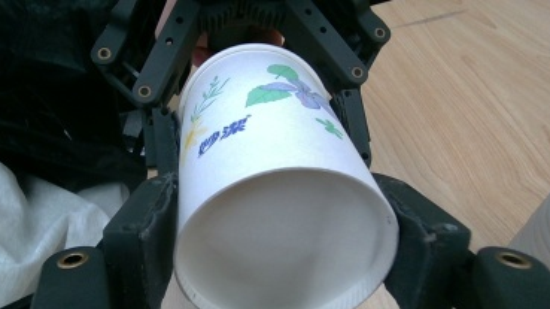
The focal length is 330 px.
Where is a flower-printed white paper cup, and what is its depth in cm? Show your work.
Location: (286, 239)
Edge pixels: (181, 185), (379, 191)
Span in the image = √((379 − 181)² + (191 − 185)²) = 198 px
Actual span ≈ 4.5 cm
Depth = focal length × actual span / span in the image = 330 × 4.5 / 198 = 7.5 cm
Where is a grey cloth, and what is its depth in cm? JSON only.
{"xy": [6, 220], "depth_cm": 24.1}
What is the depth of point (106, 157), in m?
0.344
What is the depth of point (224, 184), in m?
0.066
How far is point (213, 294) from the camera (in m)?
0.080
